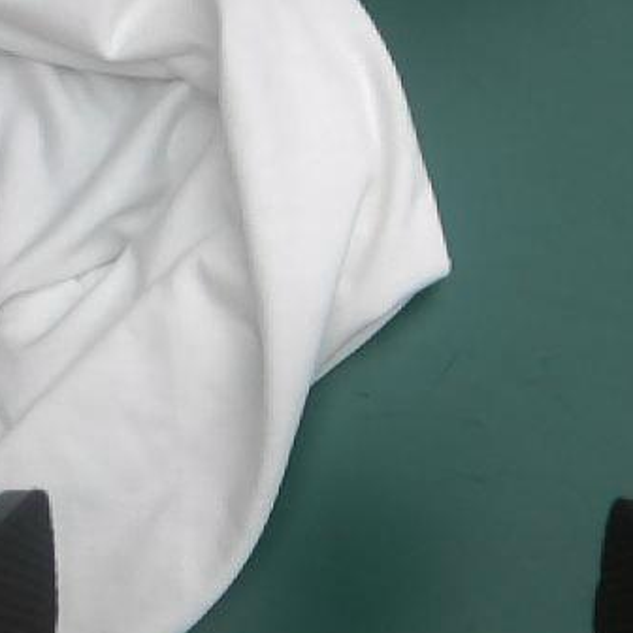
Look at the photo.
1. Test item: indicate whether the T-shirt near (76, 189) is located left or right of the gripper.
left
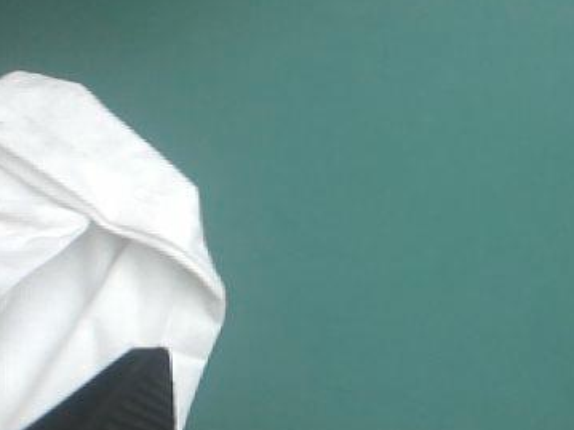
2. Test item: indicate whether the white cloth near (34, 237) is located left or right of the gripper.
left
